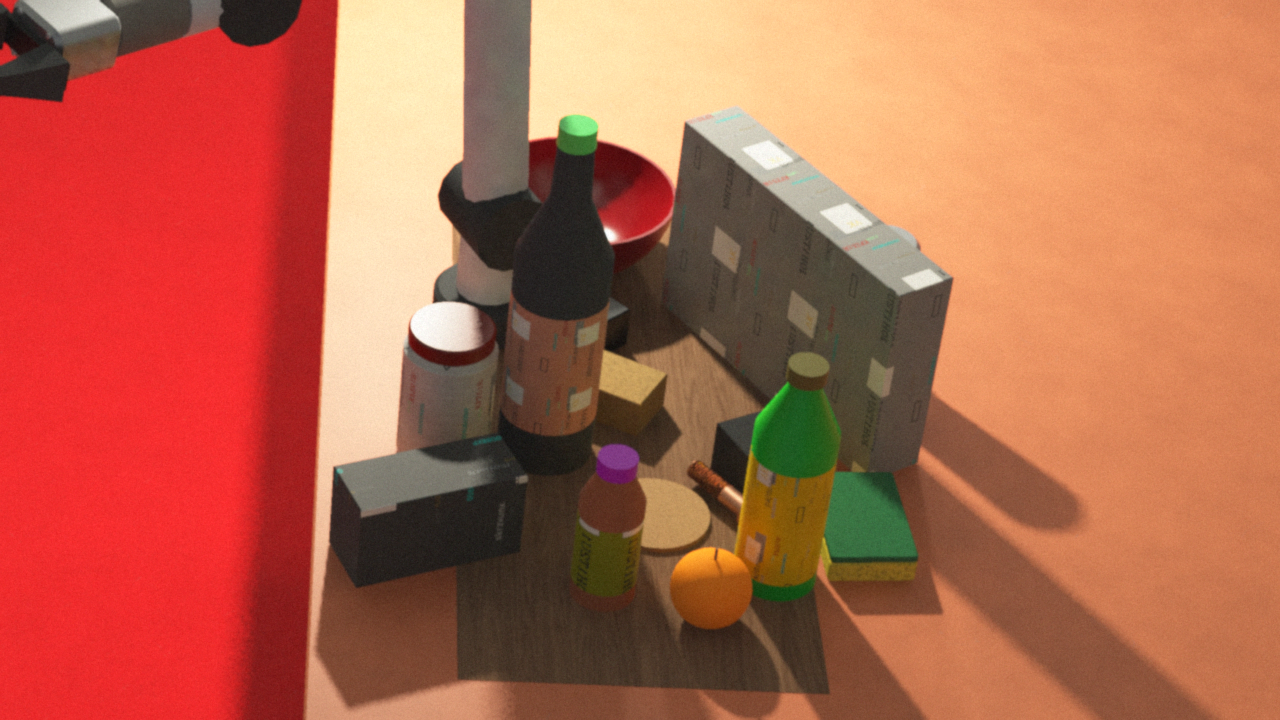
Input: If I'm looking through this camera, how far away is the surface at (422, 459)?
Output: about 7.7 ft
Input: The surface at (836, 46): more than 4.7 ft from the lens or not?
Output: yes
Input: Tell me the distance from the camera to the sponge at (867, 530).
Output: about 8.0 ft
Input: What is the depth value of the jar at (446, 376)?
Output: about 7.9 ft
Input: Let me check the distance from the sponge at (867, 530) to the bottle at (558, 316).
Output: about 1.0 ft
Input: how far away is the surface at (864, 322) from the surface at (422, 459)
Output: about 1.2 ft
